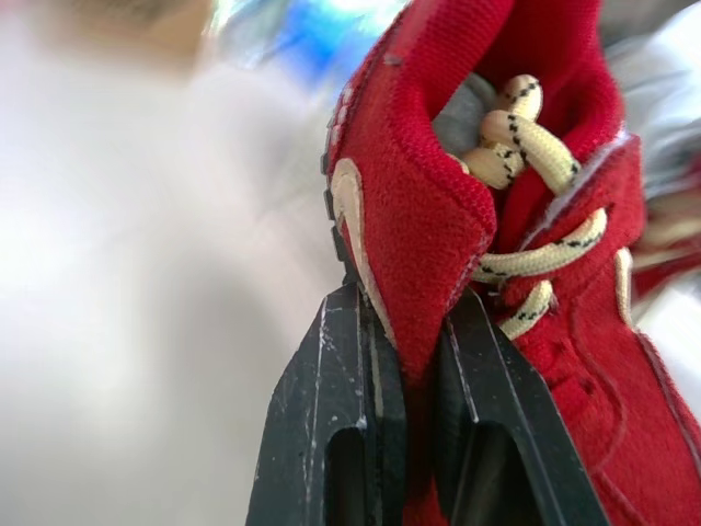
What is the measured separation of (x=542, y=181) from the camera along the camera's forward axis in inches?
2.97

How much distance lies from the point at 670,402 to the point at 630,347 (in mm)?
13

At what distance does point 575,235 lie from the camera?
7.3cm

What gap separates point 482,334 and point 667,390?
0.061 m

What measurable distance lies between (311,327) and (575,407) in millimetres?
60

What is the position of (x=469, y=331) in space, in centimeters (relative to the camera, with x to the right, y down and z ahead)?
(1.8, 1.1, 6.7)

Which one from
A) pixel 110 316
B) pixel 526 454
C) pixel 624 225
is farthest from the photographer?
pixel 110 316

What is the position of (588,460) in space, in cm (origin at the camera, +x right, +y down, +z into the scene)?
(4.6, 3.9, 8.4)

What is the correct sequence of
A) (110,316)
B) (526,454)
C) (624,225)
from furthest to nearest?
(110,316), (624,225), (526,454)

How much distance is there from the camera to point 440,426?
65 mm

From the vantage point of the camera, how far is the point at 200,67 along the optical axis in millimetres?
351

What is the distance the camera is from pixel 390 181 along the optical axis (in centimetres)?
6.5

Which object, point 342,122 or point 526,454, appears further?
point 342,122

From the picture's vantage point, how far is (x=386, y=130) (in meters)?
0.067

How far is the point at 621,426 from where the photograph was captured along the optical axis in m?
0.089

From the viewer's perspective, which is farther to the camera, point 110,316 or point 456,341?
point 110,316

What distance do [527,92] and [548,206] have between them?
24 millimetres

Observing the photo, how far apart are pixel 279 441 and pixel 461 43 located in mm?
65

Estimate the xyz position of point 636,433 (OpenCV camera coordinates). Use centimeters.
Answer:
(5.9, 3.5, 8.8)

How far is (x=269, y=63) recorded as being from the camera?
0.386 m

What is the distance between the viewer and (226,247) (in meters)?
0.237
